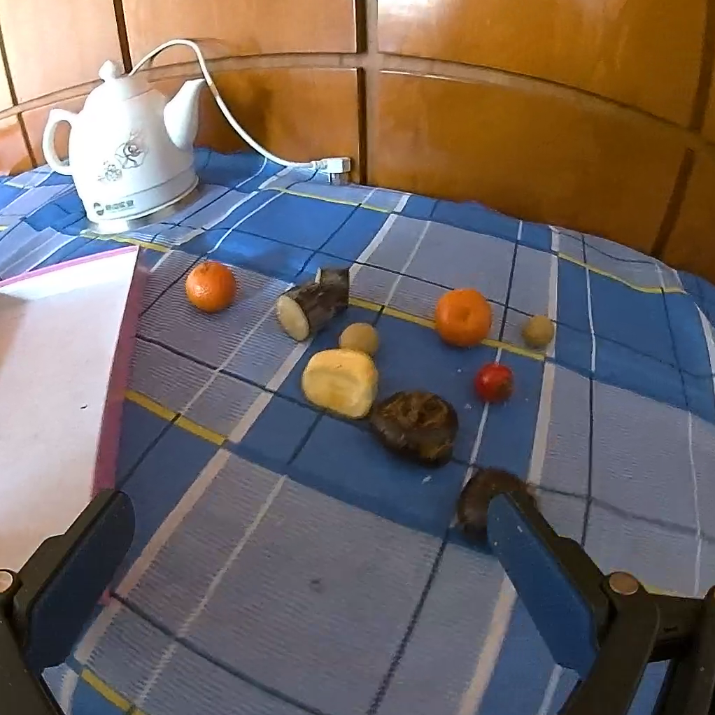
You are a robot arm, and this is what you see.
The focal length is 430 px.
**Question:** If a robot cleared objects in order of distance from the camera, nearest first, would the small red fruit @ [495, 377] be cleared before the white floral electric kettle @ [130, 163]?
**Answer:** yes

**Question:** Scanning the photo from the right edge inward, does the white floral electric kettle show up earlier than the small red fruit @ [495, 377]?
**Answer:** no

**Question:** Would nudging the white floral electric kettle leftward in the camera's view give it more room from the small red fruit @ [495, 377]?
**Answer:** yes

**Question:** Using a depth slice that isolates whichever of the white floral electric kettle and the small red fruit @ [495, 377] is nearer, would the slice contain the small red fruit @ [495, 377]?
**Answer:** yes

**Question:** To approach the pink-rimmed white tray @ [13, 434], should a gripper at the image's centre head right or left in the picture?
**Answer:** left

